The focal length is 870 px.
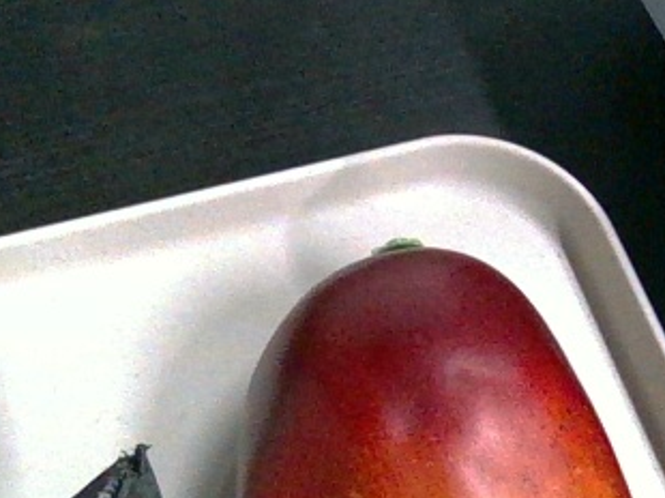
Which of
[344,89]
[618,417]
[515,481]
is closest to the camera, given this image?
[515,481]

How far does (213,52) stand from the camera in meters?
0.23

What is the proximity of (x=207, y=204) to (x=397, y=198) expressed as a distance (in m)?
0.04

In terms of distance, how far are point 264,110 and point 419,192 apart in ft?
0.15

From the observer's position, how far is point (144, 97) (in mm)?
224

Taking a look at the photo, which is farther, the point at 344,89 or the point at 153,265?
the point at 344,89

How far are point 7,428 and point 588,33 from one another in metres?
0.18

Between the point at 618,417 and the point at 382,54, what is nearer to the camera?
the point at 618,417

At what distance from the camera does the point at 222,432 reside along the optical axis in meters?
0.18

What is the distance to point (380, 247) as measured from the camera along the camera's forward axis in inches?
7.17

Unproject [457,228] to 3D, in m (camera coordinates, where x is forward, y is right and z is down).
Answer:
(0.197, 0.029, -0.005)

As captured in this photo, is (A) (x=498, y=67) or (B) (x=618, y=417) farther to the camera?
(A) (x=498, y=67)

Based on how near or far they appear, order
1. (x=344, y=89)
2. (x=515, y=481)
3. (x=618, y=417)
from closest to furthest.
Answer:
(x=515, y=481) → (x=618, y=417) → (x=344, y=89)

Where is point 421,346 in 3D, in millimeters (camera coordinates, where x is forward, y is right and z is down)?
(124, 13, 14)

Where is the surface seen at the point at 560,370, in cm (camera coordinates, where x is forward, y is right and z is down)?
(12.8, 3.5, 1.9)

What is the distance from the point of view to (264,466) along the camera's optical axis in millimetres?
124

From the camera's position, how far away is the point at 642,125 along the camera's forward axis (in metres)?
0.22

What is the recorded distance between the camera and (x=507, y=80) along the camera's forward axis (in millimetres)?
226

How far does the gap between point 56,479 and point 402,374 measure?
86mm

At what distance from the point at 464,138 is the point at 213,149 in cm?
6.2

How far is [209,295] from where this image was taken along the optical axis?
0.631ft

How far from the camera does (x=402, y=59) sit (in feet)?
0.76

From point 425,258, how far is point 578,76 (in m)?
0.11
